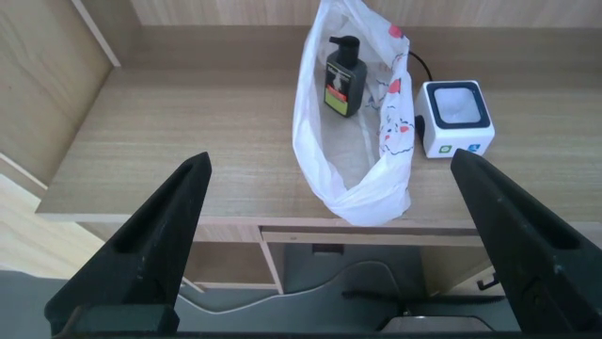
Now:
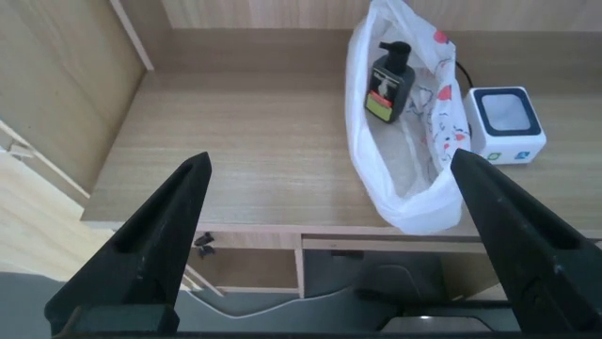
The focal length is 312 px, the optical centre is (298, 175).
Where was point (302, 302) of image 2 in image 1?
[282, 298]
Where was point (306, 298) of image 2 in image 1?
[285, 294]
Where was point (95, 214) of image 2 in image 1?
[51, 206]
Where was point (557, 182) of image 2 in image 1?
[510, 174]
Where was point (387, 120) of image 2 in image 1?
[344, 114]
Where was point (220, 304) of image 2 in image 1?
[200, 300]
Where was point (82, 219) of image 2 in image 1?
[37, 212]
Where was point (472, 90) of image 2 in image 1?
[425, 84]
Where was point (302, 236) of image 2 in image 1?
[260, 229]
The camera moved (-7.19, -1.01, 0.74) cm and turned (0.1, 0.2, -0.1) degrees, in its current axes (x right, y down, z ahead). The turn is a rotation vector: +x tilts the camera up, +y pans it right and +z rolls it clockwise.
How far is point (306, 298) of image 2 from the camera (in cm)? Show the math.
In image 1: (285, 294)
Lens distortion: small
Corrected for the turn = (285, 294) rotated by (-0.1, -0.2, 0.1) degrees = (284, 295)
Parallax in x = 284 - 306 = -22 px
Pixels from centre = 284 - 298 = -14 px
Depth = (focal length * move right - pixels from centre * move ahead) / parallax = (312 * (-7.19) - (-14) * 0.74) / (-22) = (-2243.28 - (-10.36)) / (-22) = -2232.92 / (-22) = 101.5 cm
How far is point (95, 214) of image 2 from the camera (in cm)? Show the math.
In image 1: (51, 206)
Lens distortion: small
Corrected for the turn = (51, 206) rotated by (-0.1, -0.2, 0.1) degrees = (49, 206)
Parallax in x = 49 - 95 = -46 px
Pixels from centre = 49 - 298 = -249 px
Depth = (focal length * move right - pixels from centre * move ahead) / parallax = (312 * (-7.19) - (-249) * 0.74) / (-46) = (-2243.28 - (-184.26)) / (-46) = -2059.02 / (-46) = 44.8 cm
